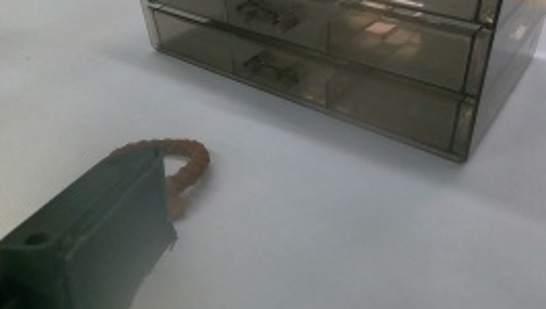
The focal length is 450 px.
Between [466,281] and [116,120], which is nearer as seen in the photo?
[466,281]

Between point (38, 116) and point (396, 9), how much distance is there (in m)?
0.215

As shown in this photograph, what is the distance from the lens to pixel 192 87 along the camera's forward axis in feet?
0.939

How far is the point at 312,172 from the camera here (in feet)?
0.708

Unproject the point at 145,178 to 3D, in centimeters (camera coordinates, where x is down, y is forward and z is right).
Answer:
(0.4, 8.2, -2.2)

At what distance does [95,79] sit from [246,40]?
0.367ft

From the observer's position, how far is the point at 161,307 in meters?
0.170

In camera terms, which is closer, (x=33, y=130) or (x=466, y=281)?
(x=466, y=281)

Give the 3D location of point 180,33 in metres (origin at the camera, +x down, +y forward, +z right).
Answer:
(-0.079, 0.298, -0.060)

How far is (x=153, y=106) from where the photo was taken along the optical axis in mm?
274

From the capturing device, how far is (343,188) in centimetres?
20.5

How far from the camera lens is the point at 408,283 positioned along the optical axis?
0.539 feet

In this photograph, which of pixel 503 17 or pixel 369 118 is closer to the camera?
pixel 503 17

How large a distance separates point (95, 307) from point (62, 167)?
0.188 metres

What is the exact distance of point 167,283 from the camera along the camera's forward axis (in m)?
0.177

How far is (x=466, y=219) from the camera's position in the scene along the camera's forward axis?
18.2 cm

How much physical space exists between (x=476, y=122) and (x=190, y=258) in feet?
0.448
